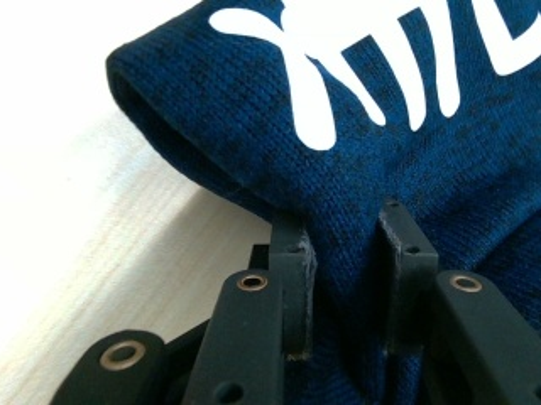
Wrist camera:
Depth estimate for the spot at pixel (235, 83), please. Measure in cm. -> 8.2 cm or so.
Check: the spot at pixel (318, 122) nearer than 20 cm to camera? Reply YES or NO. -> YES
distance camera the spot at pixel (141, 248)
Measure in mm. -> I'd estimate 133 mm.
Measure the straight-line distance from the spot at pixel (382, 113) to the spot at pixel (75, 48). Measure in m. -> Roughly 0.119 m in a straight line.
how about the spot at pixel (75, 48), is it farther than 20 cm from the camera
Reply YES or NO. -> NO
